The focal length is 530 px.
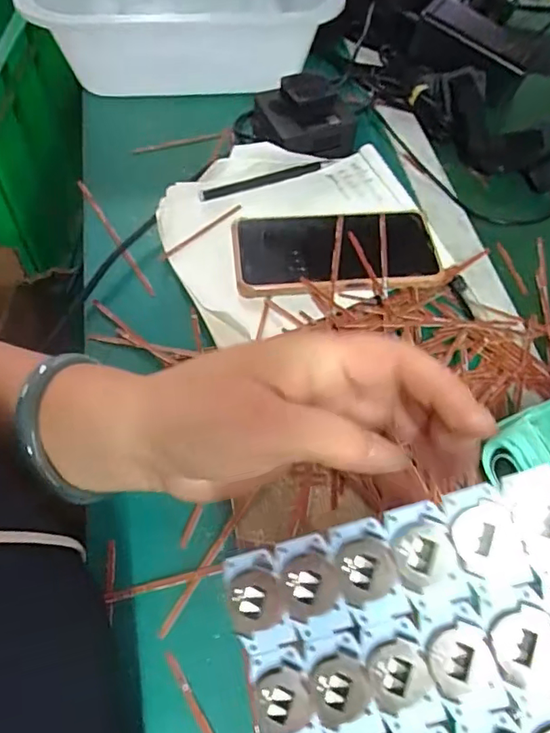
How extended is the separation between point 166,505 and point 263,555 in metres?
0.166

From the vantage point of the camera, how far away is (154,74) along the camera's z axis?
0.520 metres

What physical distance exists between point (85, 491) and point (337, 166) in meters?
0.373

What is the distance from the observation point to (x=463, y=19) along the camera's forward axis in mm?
581

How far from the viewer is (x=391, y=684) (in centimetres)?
15.2

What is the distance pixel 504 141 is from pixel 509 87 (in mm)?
107

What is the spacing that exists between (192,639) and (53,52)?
2.569 feet

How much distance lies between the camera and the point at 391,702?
0.151 metres

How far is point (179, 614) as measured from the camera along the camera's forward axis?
295 mm

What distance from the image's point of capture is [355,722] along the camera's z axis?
155mm

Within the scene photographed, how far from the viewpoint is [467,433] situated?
200 millimetres

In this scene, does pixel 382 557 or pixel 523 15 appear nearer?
pixel 382 557

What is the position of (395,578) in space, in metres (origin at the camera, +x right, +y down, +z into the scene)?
(0.036, 0.063, 0.157)

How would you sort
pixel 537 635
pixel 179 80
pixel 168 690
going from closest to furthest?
pixel 537 635 < pixel 168 690 < pixel 179 80

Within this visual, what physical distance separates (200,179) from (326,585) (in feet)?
1.235

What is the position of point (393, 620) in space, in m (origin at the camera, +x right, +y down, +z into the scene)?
(0.035, 0.076, 0.158)

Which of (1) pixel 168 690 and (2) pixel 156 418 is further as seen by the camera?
(1) pixel 168 690

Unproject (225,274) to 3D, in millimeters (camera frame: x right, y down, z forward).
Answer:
(-39, -71, 410)

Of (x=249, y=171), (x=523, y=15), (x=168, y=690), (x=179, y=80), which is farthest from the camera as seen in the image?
(x=523, y=15)

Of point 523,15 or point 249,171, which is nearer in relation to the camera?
point 249,171

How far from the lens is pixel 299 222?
44.4 centimetres

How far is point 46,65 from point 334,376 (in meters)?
0.792

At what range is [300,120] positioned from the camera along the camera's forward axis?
47.0 cm
